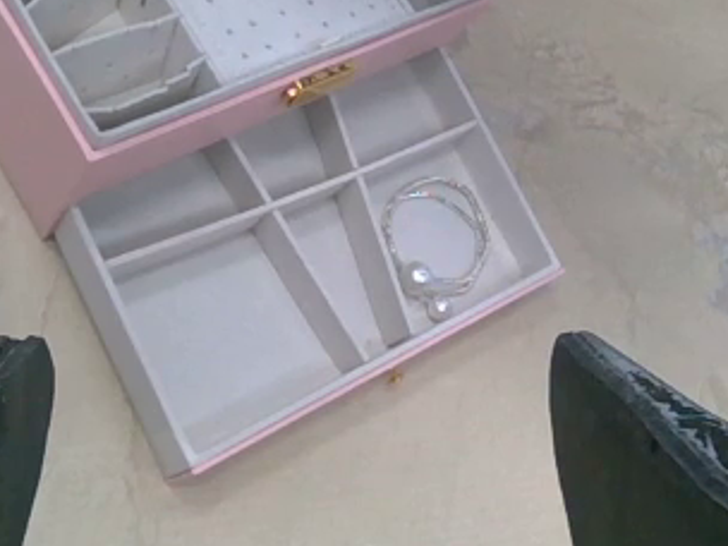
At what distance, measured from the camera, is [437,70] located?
0.526 meters

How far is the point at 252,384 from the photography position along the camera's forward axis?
0.441m

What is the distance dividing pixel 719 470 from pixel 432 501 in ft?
1.262

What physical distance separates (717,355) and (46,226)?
1.237ft

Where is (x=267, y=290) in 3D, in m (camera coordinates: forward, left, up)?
(0.458, 0.043, -0.007)

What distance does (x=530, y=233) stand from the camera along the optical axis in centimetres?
51.9

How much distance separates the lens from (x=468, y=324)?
1.558ft

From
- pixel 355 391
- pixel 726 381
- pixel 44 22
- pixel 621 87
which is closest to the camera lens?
pixel 44 22

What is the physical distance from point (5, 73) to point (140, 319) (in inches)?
4.44

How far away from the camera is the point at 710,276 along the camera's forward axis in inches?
23.95

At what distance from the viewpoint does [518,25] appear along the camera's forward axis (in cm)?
60.8

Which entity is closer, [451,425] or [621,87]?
[451,425]

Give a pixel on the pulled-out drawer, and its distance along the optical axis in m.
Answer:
(231, 341), 0.442 m

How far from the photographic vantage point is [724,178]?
0.648 m

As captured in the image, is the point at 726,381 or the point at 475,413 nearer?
the point at 475,413

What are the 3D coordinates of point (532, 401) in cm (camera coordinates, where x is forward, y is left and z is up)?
(51.7, -8.3, -6.2)

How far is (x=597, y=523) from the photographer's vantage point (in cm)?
12.4

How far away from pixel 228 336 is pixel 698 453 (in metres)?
0.356

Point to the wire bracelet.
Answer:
[437,240]
